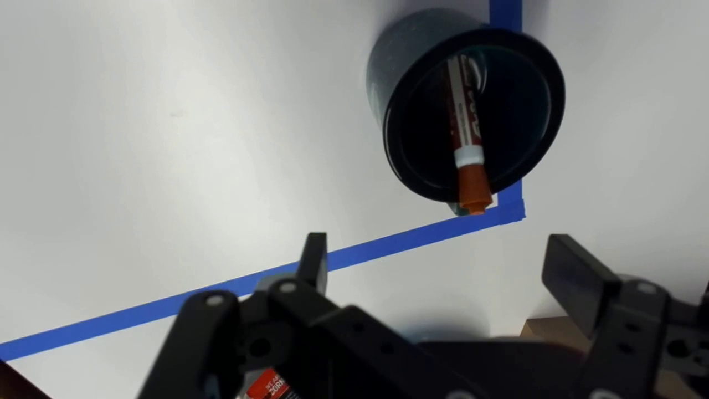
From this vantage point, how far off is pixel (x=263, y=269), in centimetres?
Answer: Its depth is about 38.3 cm.
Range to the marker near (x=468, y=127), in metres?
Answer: About 0.239 m from the camera.
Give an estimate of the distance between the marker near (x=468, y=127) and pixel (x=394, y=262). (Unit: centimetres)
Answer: It comes to 19.5 cm.
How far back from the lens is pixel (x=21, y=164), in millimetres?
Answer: It's about 296 mm away.
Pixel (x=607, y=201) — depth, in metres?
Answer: 0.392 m.
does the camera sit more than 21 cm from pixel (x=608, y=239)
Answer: Yes.
